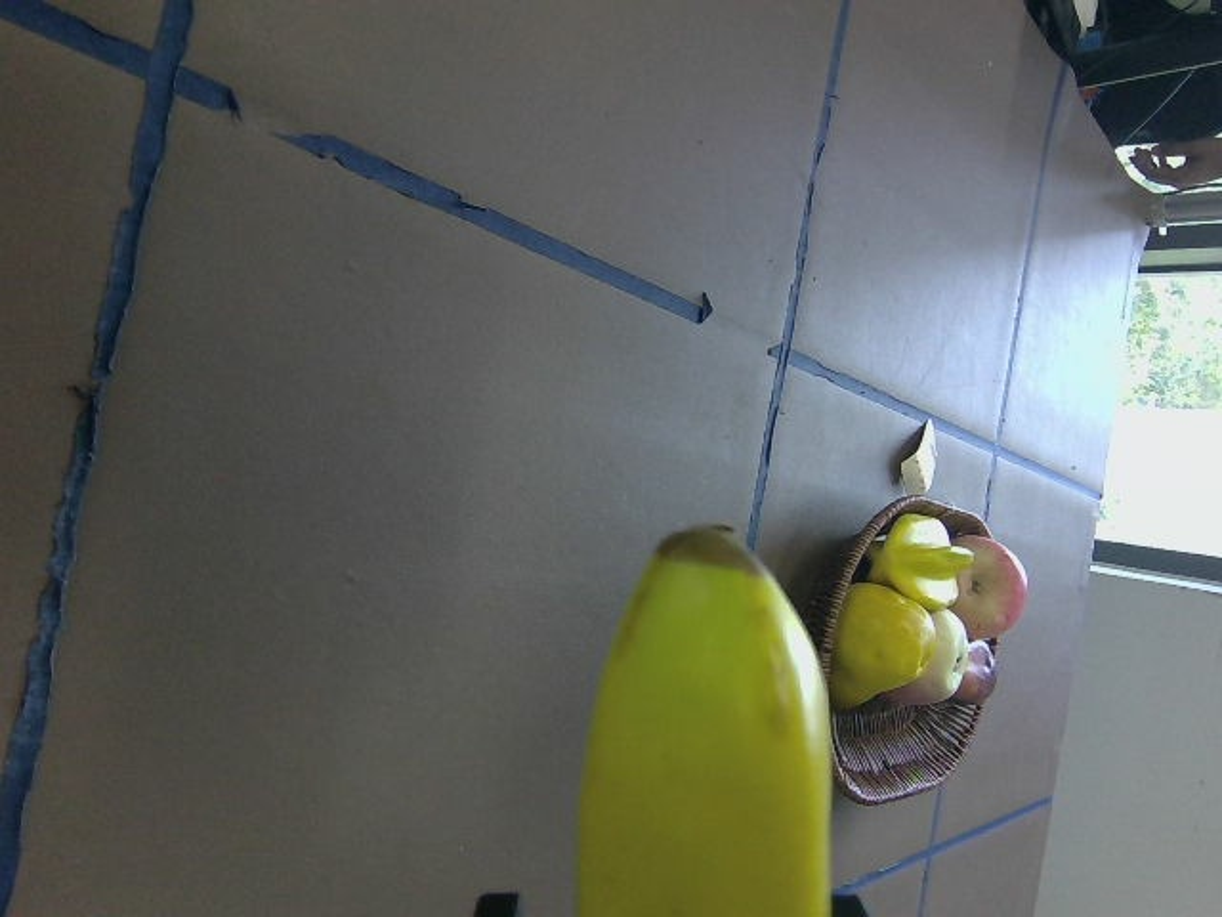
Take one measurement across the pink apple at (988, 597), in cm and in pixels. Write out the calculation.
Physical size ~ 7.8 cm
Edge pixels: (988, 637), (990, 540)
Size in the image = sqrt((990 - 988)**2 + (637 - 540)**2) = 97 px
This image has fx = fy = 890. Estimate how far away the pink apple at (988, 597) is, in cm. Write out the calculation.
Depth = focal length * physical size / size in the image = 890 * 7.8 / 97 = 71.6 cm
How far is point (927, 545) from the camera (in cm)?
63.4
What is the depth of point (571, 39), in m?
0.422
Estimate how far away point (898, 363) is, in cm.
70.5
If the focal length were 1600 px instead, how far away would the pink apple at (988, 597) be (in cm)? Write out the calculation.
Depth = focal length * physical size / size in the image = 1600 * 7.8 / 97 = 128.7 cm
